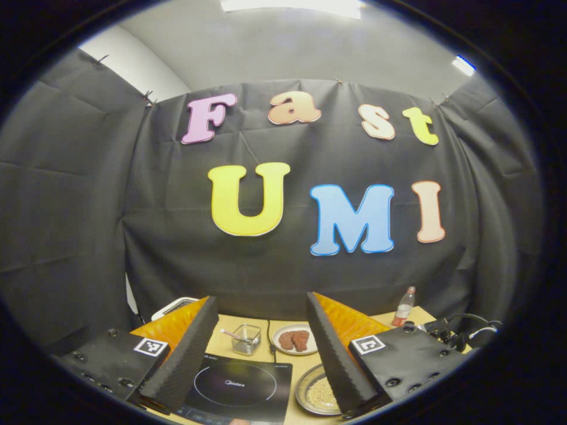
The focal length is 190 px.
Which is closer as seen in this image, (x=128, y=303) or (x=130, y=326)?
(x=130, y=326)

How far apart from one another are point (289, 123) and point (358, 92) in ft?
1.75

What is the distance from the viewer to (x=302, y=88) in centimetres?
88.1

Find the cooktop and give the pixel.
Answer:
(240,383)

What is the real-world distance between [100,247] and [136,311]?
577 mm

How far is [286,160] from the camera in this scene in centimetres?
81.2

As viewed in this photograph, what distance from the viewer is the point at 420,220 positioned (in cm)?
71.8

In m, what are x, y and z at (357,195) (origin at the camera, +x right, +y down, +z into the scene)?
(0.322, -0.085, 0.771)

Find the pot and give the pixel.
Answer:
(316, 394)

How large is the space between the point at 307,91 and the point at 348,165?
0.58 meters

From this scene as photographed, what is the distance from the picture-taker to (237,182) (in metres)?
0.79

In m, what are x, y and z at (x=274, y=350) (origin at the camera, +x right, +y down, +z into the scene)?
(-0.010, 0.560, 0.503)

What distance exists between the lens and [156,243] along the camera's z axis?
75.2 cm

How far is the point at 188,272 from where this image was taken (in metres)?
0.76

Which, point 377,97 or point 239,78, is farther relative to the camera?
point 239,78

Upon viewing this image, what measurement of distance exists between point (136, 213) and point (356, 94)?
4.721ft

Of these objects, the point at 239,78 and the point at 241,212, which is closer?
the point at 241,212

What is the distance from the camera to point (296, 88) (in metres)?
0.88

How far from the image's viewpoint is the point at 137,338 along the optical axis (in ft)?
0.17
